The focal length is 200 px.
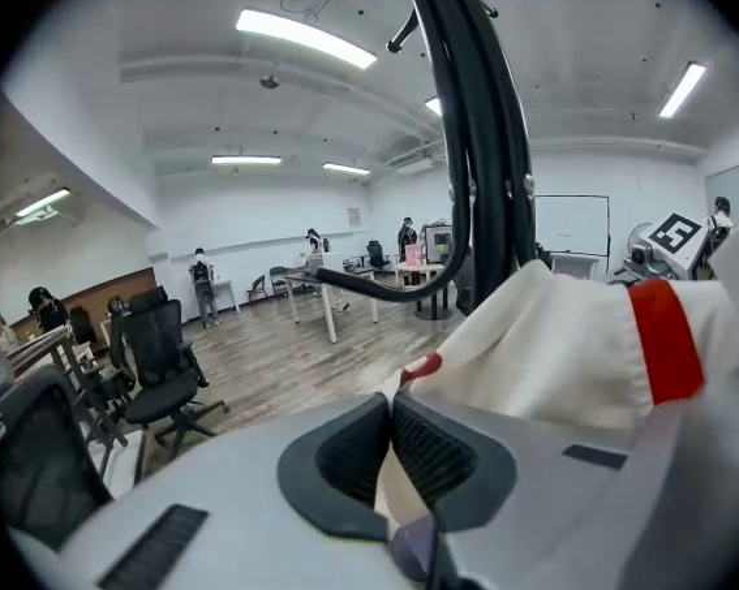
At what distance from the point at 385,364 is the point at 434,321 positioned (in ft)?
3.602

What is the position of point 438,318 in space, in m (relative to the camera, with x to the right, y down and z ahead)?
(0.939, 0.320, 2.553)

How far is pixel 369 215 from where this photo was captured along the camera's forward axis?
609.4cm

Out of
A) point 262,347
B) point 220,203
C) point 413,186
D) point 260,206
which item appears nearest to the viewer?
point 262,347

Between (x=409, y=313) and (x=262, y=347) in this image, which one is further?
(x=409, y=313)

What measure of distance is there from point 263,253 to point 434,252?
3.918 metres

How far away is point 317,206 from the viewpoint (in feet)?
16.285

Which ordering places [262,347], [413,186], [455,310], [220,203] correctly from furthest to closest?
[413,186] → [220,203] → [455,310] → [262,347]

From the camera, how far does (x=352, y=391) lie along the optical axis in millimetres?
1423

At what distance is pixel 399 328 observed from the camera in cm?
239.1

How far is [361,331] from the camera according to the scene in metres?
2.451

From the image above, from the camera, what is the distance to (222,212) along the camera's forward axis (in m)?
3.557

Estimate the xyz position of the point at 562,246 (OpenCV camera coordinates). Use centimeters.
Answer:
(299.8, -79.1, 222.1)

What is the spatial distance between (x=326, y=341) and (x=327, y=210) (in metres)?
4.156

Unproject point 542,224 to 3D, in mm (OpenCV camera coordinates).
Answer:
(2786, -1180, 2412)

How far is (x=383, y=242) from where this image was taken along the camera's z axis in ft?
19.372

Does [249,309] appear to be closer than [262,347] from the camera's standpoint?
No

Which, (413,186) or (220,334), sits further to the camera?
(413,186)

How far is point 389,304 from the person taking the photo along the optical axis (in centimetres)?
336.3

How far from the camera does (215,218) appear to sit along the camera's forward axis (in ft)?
11.462

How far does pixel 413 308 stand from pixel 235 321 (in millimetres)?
3307

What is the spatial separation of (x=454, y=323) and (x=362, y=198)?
16.574 ft

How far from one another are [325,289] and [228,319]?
279.9cm
